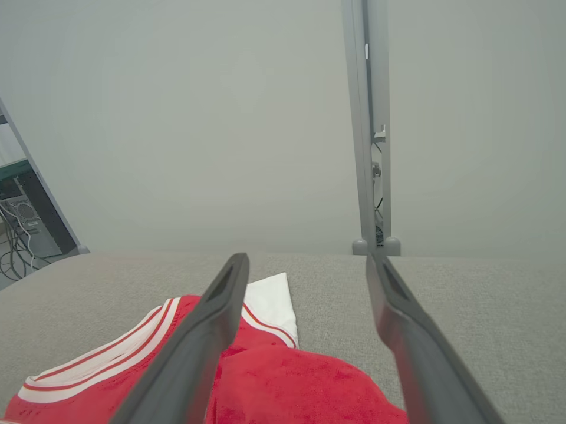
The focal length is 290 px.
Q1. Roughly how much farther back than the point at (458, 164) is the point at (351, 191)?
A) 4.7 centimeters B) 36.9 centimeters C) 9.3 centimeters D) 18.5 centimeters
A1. C

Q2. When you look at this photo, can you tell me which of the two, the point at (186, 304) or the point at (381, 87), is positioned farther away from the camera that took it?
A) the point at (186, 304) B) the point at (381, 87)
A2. B

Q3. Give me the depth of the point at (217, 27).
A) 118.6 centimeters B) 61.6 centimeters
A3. B

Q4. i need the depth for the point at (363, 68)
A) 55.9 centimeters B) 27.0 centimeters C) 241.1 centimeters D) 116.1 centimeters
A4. A

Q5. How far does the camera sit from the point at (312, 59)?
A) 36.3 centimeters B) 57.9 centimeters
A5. B

